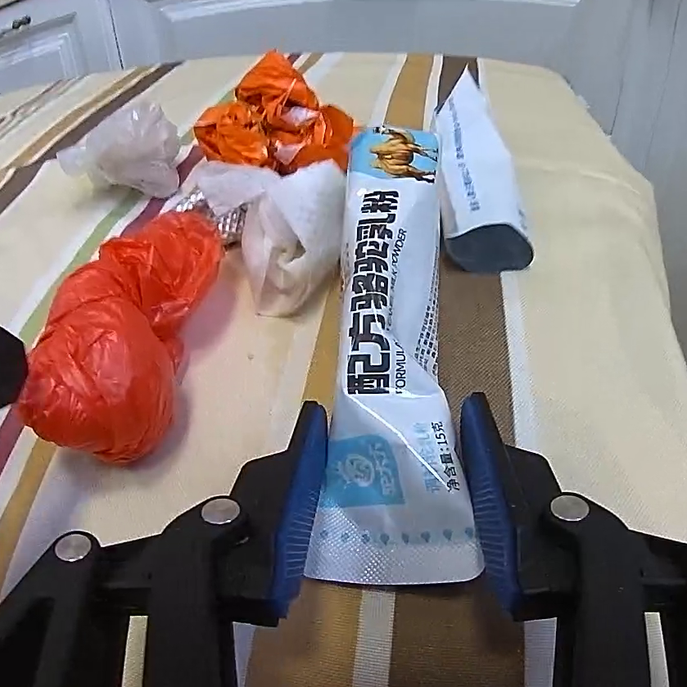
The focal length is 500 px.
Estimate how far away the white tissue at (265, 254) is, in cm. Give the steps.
Real size ≈ 5.0 cm
Endpoints: (265, 169), (266, 315)
Size in pixels = √((266 − 265)² + (315 − 169)²) = 146 px
Distance from the camera = focal length × real size / size in pixels = 500 × 5.0 / 146 = 17.1 cm
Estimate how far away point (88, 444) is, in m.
0.104
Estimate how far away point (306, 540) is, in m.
0.088
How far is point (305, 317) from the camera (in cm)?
16.6
